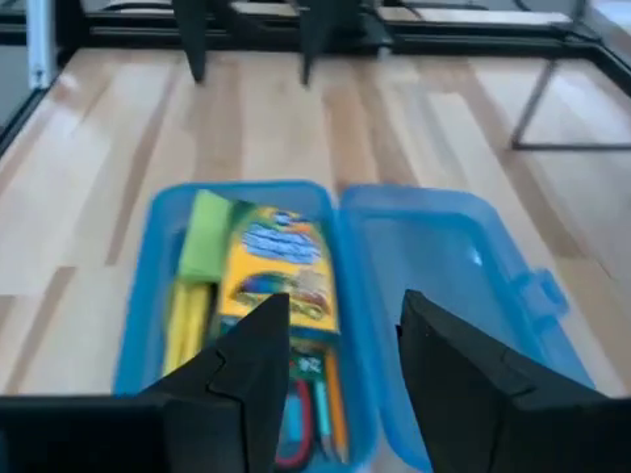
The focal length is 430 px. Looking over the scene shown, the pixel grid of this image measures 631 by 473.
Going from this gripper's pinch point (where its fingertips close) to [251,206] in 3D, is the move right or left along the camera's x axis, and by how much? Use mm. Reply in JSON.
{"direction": "left", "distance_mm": 54}

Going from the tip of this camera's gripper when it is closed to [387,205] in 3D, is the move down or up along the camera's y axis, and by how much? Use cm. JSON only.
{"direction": "up", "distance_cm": 4.5}

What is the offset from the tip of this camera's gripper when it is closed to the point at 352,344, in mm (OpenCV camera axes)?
(15, 47, 152)

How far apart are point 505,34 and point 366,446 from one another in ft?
2.10

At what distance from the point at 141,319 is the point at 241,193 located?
129 mm

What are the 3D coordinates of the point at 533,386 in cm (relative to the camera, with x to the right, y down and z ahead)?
(3.1, 2.1, 6.1)

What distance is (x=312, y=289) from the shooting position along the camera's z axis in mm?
259

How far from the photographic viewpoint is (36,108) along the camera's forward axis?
460mm

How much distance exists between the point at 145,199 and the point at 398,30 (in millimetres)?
455

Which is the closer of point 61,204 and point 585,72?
point 61,204

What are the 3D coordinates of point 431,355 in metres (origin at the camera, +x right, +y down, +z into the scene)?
(0.022, 0.023, 0.082)

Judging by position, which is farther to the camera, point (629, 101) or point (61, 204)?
point (629, 101)

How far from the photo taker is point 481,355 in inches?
2.78

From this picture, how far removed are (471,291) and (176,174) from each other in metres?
0.28

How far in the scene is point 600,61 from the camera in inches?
24.29

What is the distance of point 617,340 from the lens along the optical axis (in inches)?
12.12

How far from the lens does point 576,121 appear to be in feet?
1.68

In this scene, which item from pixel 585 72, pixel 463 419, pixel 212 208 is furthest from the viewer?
pixel 585 72

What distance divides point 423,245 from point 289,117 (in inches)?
8.72

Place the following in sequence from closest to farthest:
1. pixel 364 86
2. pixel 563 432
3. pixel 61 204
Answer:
pixel 563 432 < pixel 61 204 < pixel 364 86

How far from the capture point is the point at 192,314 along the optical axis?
0.933ft

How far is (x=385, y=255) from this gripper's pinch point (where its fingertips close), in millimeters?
243

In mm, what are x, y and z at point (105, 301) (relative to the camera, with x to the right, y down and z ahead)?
(-151, 47, 300)

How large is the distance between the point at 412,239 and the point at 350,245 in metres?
0.07

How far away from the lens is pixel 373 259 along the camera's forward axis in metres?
0.34

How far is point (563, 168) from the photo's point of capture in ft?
1.47

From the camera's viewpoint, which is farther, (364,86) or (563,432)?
(364,86)
